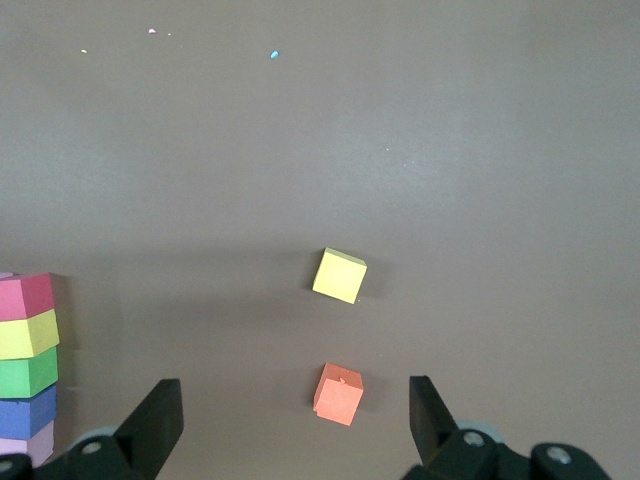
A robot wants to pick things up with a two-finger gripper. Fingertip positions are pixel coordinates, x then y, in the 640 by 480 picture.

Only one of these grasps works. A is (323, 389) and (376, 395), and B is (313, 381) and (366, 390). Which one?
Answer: B

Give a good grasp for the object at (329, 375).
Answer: [[311, 380], [363, 402]]

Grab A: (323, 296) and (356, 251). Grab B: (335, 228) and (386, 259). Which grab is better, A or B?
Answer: A

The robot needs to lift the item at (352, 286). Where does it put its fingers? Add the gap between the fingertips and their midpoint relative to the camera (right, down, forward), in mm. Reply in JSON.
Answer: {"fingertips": [[312, 264], [364, 282]], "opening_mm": 83, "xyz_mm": [25, 48, 582]}

